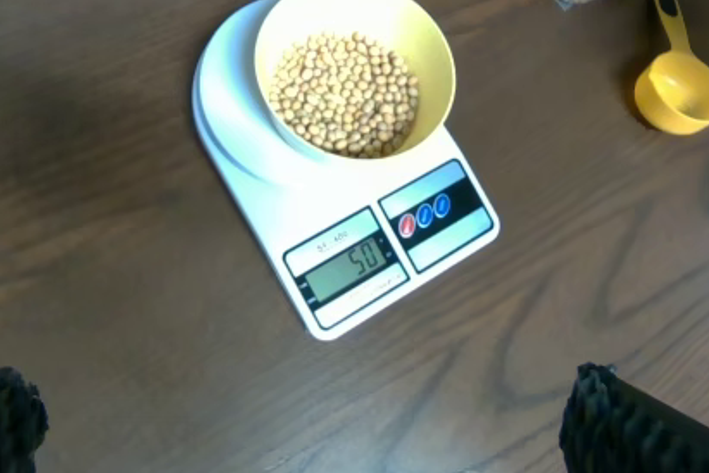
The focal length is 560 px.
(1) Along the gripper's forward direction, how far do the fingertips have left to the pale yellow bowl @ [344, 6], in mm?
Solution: 305 millimetres
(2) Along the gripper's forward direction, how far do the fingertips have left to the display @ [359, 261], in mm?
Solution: 238 millimetres
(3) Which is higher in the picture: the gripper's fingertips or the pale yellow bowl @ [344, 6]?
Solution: the pale yellow bowl @ [344, 6]
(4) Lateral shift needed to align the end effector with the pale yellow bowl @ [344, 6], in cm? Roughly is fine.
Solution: 2 centimetres to the right
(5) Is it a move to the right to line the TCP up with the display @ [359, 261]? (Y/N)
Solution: Y
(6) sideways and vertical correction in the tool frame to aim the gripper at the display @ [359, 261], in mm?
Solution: 33 millimetres to the right, 118 millimetres down
